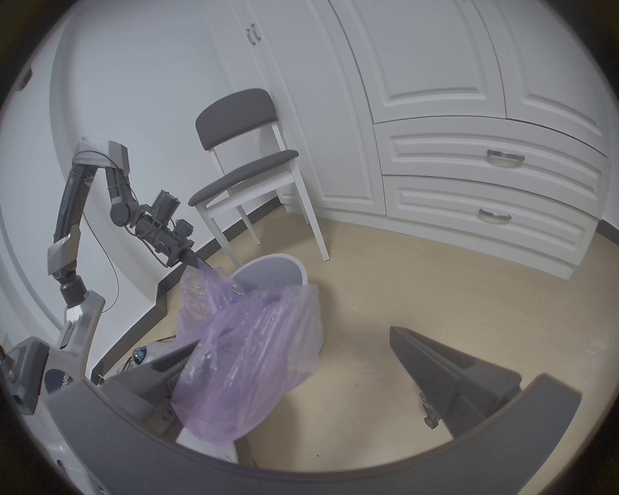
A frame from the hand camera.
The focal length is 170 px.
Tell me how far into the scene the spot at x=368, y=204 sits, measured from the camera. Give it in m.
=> 0.696 meters
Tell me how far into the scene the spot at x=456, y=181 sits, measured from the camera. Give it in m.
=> 0.384 meters
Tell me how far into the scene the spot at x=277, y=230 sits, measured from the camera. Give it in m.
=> 1.089 meters
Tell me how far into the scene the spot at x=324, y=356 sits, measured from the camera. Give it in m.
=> 0.399 meters
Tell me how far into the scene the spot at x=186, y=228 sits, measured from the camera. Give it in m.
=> 0.344 meters
